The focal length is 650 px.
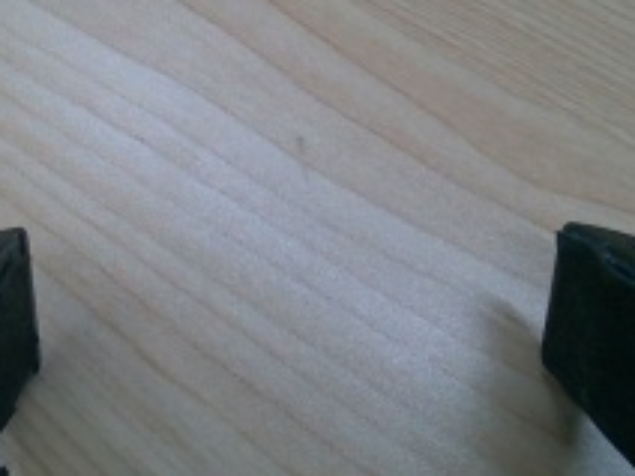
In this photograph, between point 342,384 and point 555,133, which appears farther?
point 555,133

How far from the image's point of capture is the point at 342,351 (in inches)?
4.12

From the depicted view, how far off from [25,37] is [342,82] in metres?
0.066

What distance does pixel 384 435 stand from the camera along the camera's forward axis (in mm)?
100

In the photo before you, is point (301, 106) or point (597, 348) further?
point (301, 106)

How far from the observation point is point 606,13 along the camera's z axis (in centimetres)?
14.6

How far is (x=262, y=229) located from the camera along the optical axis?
11.3cm

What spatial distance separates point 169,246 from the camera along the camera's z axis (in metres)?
0.109

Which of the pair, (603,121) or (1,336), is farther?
(603,121)

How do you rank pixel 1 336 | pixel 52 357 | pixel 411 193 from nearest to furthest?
pixel 1 336
pixel 52 357
pixel 411 193

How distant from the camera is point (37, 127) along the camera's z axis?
0.384ft

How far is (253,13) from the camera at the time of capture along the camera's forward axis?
0.136 metres

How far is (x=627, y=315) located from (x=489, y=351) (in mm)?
33

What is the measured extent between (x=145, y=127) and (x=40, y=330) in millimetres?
43

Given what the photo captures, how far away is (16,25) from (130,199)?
0.165 feet

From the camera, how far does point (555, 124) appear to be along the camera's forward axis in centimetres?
13.0

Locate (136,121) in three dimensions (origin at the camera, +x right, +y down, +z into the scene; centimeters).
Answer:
(-3.5, -2.2, 12.0)

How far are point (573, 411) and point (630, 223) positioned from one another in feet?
0.122

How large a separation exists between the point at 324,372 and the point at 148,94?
0.206ft

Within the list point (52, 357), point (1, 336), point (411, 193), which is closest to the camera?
point (1, 336)

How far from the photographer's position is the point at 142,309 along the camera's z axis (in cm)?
10.4

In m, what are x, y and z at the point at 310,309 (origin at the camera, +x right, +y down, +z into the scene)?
(-0.002, 0.012, 0.107)

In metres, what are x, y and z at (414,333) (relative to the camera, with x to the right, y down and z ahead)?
(0.015, 0.015, 0.108)
